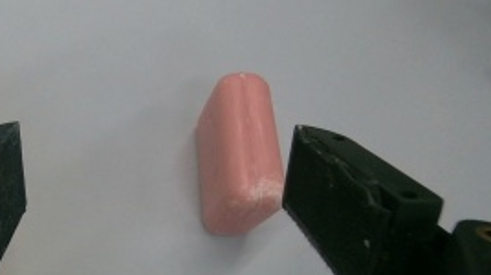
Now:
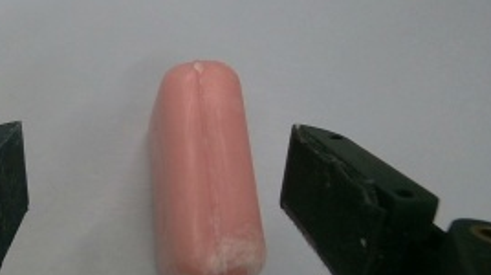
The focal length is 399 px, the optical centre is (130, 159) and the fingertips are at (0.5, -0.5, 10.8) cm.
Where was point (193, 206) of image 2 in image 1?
[235, 178]
